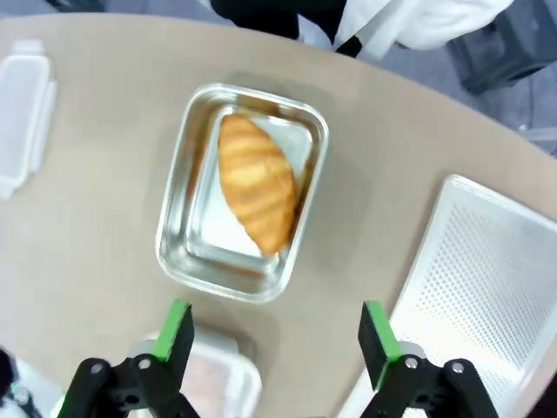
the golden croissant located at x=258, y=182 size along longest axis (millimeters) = 125
